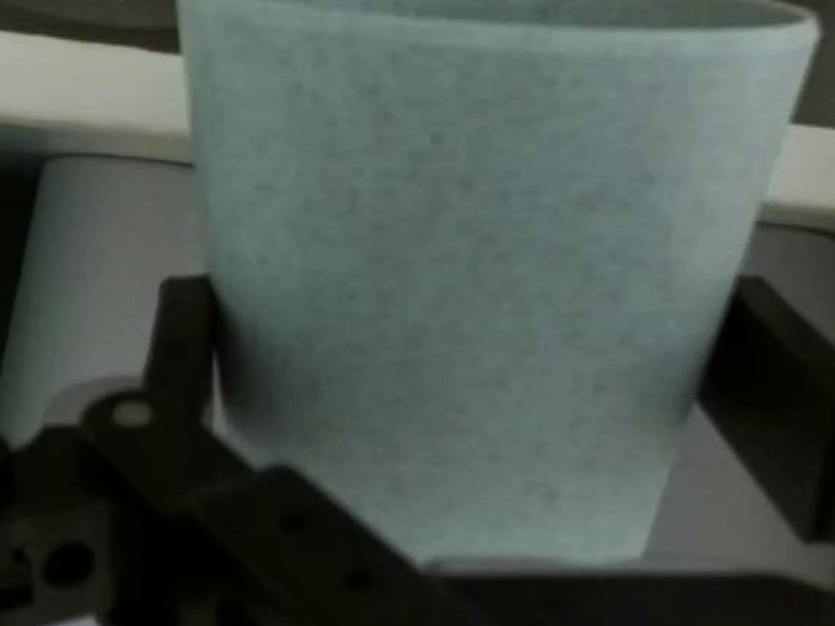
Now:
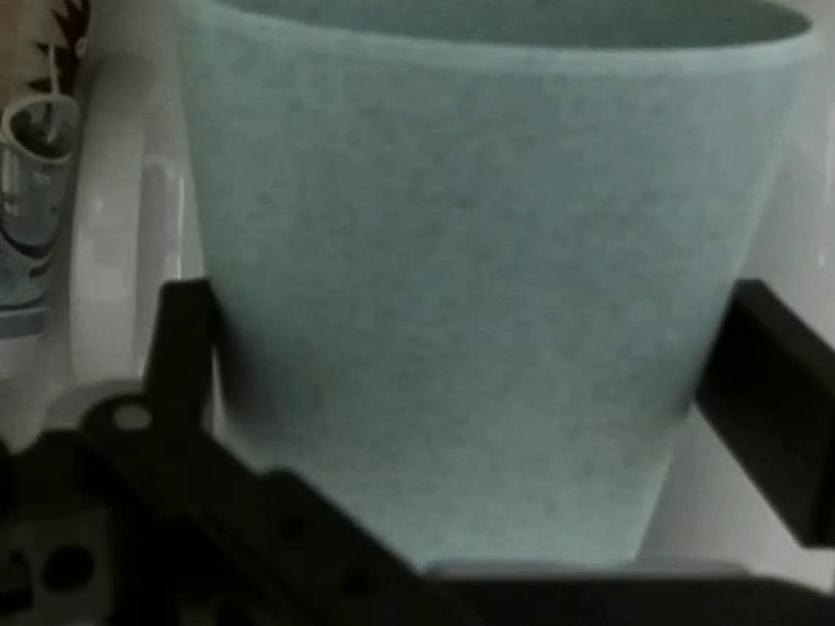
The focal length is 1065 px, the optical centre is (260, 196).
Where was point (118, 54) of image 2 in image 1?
out of view
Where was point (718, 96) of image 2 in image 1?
moved
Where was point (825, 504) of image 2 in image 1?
on the gripper
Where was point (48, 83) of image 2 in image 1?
out of view
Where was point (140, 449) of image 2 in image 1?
on the gripper
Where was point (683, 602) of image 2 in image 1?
on the gripper
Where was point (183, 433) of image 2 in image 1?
on the gripper
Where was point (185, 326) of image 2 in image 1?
on the gripper
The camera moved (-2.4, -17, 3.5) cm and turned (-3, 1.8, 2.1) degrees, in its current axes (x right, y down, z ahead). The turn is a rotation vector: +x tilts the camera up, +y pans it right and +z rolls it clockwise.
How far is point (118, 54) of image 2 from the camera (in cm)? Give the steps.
Same point in image 1: out of view, so can't triangulate
Estimated depth ≈ 31.5 cm
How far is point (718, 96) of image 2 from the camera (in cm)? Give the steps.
Same point in image 1: it moved, so can't triangulate
Estimated depth ≈ 11.6 cm
